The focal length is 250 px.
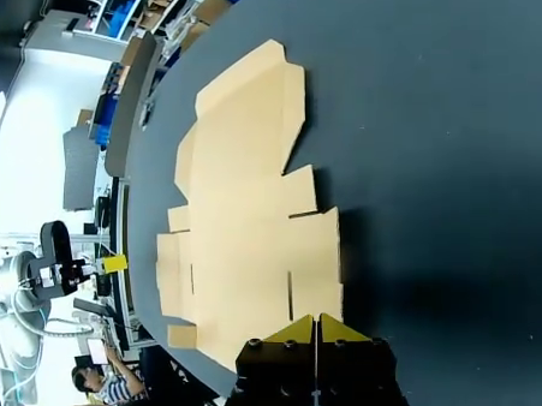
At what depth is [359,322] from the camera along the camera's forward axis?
16.1cm

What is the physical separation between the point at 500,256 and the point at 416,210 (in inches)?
2.50

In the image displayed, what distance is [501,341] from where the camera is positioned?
8.6 cm

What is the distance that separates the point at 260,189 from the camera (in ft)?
0.830

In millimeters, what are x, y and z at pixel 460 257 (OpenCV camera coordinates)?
(112, 31, 117)

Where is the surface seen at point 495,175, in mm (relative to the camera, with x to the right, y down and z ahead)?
(131, -20, 106)

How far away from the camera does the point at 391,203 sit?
156 millimetres

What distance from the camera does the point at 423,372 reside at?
119 mm

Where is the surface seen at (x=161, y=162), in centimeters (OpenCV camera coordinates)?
(-23.4, -8.8, 50.0)

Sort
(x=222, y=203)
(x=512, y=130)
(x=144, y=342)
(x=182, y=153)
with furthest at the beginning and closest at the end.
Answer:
(x=144, y=342)
(x=182, y=153)
(x=222, y=203)
(x=512, y=130)

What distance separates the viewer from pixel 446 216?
0.128m

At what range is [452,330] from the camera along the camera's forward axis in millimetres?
112

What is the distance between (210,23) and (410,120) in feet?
7.016

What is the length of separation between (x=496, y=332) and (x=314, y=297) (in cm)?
14.0

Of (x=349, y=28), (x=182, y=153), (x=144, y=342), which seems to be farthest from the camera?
(x=144, y=342)

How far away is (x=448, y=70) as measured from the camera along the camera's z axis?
0.425 ft

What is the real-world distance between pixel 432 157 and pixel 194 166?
32.2cm

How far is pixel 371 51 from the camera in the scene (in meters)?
0.178

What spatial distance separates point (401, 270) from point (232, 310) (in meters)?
0.199

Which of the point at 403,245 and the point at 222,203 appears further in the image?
the point at 222,203

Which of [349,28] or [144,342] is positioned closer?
[349,28]

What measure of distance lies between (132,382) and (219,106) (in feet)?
6.736

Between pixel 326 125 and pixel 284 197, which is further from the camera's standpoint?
pixel 284 197
